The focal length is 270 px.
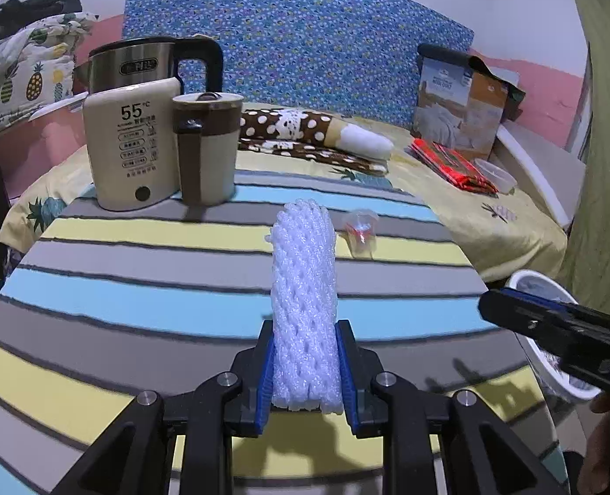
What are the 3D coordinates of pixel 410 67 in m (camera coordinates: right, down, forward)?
(0.583, -1.013, 1.177)

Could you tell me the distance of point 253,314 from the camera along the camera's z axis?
8.25 inches

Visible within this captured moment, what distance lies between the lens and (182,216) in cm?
30.0

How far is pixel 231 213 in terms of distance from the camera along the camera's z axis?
0.321 m

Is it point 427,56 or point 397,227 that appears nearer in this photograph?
point 397,227

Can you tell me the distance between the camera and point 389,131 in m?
1.264

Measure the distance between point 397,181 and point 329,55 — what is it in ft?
2.967

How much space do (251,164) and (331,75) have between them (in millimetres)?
931

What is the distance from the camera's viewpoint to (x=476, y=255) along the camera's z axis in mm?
640

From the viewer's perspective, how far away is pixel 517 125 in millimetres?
961

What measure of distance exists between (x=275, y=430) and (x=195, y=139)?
10.03 inches

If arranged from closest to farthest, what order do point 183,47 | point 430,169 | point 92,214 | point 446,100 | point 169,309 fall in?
point 169,309 → point 183,47 → point 92,214 → point 430,169 → point 446,100

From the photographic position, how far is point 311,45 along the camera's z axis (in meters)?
1.070

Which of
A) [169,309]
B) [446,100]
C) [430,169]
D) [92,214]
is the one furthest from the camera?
[446,100]

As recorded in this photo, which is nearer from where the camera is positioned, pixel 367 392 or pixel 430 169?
pixel 367 392

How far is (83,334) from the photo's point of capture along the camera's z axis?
15.4 centimetres

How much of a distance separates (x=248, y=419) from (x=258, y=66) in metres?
1.433

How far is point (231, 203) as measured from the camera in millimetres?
339

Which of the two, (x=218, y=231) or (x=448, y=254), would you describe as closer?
(x=218, y=231)

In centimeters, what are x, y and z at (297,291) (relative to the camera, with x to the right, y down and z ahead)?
(-0.3, 1.8, 10.9)

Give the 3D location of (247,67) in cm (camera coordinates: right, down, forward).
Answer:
(-28.5, -89.8, 110.5)

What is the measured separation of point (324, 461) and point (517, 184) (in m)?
1.438

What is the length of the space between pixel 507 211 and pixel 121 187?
1.071 metres
